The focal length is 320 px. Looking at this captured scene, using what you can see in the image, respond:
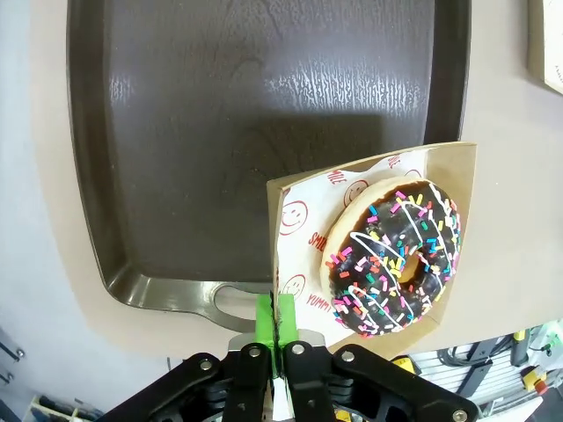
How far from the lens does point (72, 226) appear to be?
254mm

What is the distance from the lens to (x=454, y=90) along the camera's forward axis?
0.196m

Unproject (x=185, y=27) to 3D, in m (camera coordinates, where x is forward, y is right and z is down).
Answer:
(0.189, -0.067, -0.131)

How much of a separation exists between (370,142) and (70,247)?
0.289 m

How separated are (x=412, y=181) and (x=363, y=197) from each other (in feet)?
0.089

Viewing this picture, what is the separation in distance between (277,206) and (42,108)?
237 mm

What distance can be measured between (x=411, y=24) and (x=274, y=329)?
8.72 inches

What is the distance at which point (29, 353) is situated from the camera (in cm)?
170.1

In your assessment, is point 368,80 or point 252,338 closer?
point 252,338

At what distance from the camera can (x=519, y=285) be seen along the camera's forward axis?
1.017 ft

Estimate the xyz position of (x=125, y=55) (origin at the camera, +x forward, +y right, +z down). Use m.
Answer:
(0.194, -0.114, -0.117)

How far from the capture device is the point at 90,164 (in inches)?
8.34

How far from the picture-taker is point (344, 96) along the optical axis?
21.4 centimetres

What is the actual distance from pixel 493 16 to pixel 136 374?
227.5 cm

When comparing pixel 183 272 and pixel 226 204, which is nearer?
pixel 226 204

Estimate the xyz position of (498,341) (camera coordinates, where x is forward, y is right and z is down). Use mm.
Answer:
(566, 497, 289)

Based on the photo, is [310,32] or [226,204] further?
[226,204]

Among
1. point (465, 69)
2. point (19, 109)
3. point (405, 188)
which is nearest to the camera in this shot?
point (405, 188)

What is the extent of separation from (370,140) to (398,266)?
0.383 feet

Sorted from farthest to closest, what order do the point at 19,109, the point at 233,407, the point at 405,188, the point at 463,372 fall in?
the point at 463,372 > the point at 19,109 > the point at 405,188 > the point at 233,407

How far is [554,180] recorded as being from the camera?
25.1 centimetres

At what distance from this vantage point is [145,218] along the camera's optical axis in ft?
0.825

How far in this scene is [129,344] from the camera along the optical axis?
32.0cm
